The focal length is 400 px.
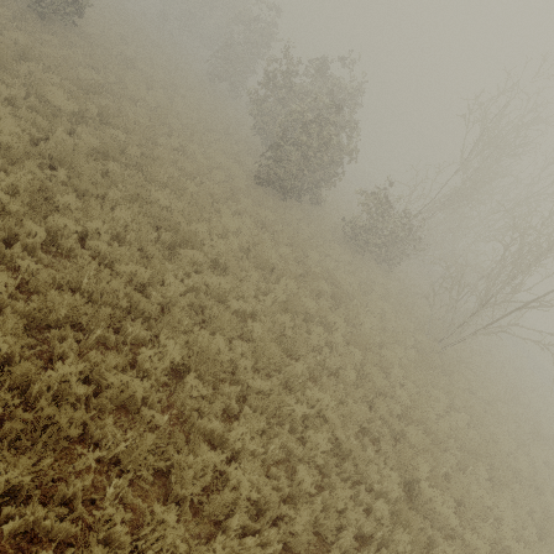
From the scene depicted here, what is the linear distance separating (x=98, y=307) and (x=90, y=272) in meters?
0.57

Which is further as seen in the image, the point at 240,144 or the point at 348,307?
the point at 240,144

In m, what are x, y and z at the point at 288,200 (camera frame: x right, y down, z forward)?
(0.62, -3.67, 19.33)

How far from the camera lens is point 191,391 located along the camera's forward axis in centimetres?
647

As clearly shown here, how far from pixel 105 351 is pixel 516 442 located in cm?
1490

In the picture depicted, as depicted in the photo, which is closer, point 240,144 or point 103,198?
point 103,198

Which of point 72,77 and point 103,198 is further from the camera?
point 72,77

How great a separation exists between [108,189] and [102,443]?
6260mm

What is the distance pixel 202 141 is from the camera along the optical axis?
17981mm

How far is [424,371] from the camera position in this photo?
13412mm

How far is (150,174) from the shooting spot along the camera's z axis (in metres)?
11.4

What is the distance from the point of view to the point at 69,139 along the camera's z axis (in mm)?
10479

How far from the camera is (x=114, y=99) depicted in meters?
14.4

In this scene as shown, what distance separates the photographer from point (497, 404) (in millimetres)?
15517

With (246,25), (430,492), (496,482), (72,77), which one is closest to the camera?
(430,492)

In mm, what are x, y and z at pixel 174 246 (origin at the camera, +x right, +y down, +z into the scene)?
(-2432, -715, 9687)

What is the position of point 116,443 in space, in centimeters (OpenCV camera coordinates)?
(-203, 213, 509)

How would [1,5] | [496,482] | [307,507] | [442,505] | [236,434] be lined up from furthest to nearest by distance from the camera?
[1,5], [496,482], [442,505], [236,434], [307,507]

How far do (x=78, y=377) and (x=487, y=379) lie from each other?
60.1 ft

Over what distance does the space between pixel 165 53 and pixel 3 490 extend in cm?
3168

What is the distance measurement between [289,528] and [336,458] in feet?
5.93
